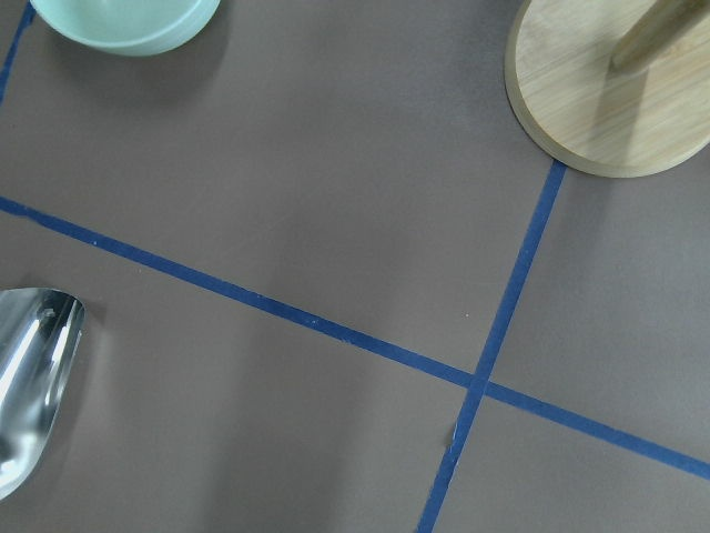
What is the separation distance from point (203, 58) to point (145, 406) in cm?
25.1

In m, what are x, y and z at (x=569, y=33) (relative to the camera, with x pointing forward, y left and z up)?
(0.328, -0.137, 0.148)

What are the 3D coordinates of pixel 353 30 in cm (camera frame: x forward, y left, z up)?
(35.4, 0.2, 16.2)

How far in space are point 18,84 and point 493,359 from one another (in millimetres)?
395

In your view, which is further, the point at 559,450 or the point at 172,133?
the point at 172,133

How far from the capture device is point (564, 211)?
339 mm

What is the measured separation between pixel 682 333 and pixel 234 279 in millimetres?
299

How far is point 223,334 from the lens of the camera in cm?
35.9

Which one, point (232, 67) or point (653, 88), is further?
point (232, 67)

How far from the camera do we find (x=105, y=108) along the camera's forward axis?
371 mm

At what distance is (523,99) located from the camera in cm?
33.1

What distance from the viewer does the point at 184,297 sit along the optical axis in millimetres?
362

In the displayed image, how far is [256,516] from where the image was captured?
1.164 ft

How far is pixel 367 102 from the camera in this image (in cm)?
35.2

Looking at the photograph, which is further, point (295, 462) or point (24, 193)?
point (24, 193)

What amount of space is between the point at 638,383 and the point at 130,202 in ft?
1.21

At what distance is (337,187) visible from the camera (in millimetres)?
353

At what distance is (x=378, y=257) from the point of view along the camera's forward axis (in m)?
0.35

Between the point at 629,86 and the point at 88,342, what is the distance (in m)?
0.41

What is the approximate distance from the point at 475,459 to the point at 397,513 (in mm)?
64

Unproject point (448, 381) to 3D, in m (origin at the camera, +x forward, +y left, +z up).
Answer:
(0.344, -0.062, -0.078)
